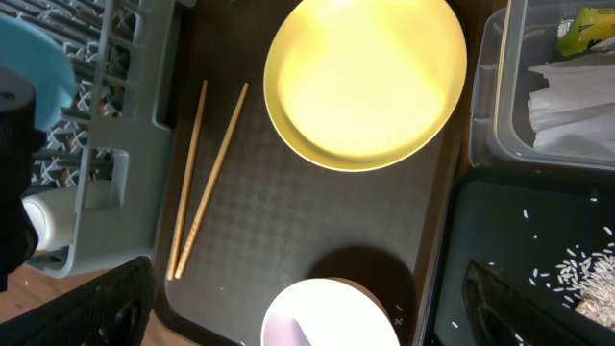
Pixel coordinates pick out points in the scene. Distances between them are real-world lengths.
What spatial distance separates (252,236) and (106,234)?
5.96 inches

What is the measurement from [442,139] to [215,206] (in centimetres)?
24.7

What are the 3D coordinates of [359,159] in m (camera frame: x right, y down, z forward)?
(0.052, -0.012, 0.294)

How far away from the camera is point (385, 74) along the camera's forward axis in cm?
29.3

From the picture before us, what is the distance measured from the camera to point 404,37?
11.36 inches

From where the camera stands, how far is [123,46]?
12.55 inches

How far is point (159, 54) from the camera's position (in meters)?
0.352

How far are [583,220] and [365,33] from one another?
240 millimetres

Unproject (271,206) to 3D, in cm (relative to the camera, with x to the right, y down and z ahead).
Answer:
(-3.5, 3.7, 33.0)

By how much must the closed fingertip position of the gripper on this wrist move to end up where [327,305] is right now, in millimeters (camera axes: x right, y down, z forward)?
(21, 91, 199)

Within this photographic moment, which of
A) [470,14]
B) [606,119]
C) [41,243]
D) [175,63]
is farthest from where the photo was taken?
[175,63]

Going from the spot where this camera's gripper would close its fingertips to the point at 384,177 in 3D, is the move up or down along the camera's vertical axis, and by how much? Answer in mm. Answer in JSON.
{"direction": "up", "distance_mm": 29}

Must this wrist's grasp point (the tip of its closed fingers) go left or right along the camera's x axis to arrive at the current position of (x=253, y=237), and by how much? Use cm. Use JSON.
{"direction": "left", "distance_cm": 5.5}

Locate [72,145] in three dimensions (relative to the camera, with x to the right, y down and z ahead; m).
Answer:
(-0.320, -0.036, 0.426)

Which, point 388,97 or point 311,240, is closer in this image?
point 388,97

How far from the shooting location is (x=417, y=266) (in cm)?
27.5

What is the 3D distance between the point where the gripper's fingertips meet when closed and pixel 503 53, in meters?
0.207

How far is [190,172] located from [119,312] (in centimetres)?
31.0

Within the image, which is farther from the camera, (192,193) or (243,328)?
(192,193)

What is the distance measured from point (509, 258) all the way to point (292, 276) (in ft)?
0.637

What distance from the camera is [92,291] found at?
6.9 centimetres

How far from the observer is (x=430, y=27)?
27.6 centimetres

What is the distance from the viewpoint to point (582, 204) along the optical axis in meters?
0.236

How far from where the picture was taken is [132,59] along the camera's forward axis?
0.328 m

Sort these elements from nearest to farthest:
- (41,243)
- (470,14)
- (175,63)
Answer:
(470,14)
(41,243)
(175,63)

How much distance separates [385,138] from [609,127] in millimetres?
158

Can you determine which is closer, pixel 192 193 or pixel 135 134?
pixel 135 134
